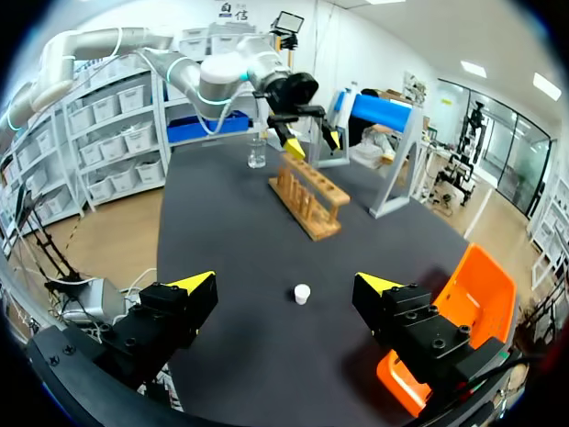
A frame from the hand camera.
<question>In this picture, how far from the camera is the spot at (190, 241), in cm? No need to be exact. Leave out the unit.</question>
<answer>35</answer>
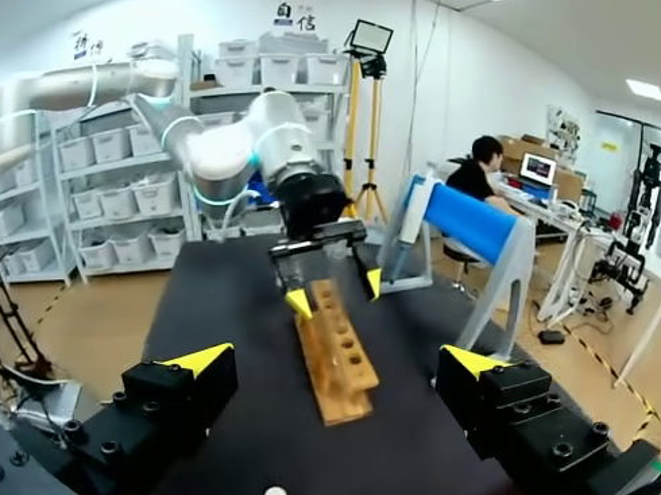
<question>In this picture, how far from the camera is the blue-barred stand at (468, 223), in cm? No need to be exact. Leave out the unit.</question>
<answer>37</answer>
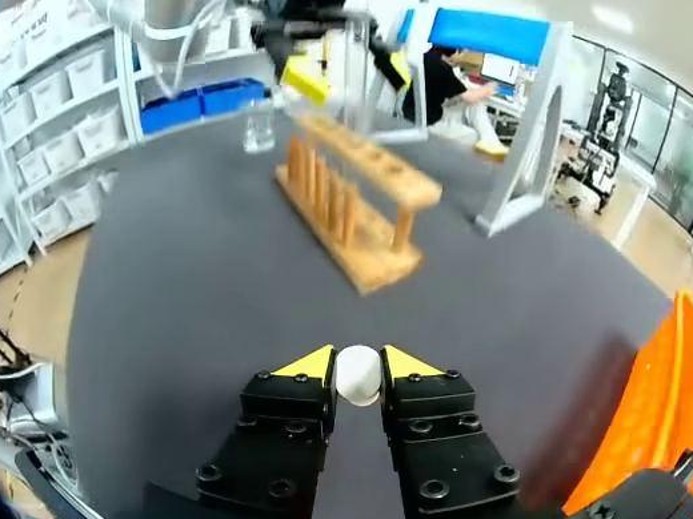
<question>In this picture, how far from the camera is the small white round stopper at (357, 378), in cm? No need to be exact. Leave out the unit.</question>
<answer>10</answer>
